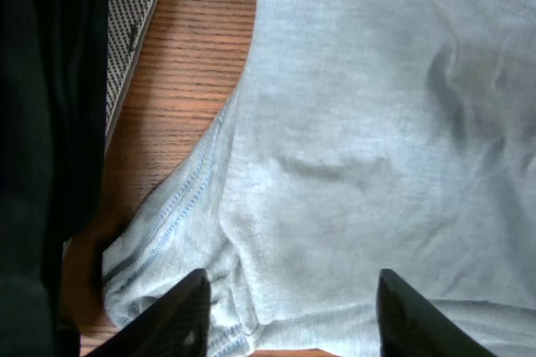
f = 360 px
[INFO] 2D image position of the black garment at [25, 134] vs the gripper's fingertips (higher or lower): higher
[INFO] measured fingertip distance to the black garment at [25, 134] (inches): 3.7
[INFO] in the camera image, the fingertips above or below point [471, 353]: above
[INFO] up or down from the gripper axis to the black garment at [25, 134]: up
